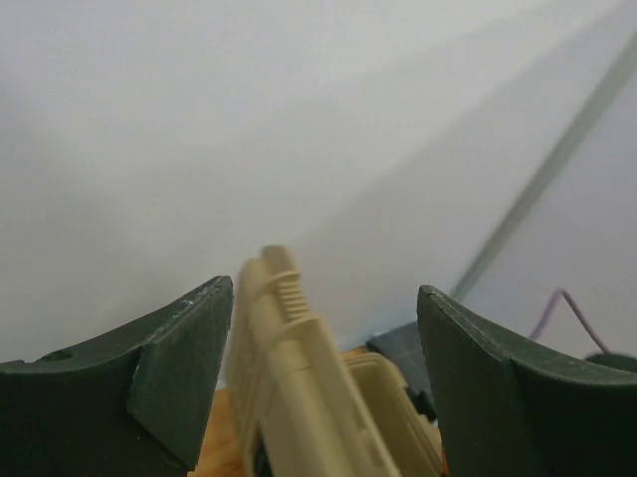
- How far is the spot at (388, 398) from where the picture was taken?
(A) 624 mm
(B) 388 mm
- A
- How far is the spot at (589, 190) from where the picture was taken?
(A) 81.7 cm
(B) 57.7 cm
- A
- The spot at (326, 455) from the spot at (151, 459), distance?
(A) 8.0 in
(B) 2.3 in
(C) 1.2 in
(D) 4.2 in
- A
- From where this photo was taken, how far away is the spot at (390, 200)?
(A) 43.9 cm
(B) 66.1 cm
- B
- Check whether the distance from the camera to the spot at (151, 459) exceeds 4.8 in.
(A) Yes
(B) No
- B
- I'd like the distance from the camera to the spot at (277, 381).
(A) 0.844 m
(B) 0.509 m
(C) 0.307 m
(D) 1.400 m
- C
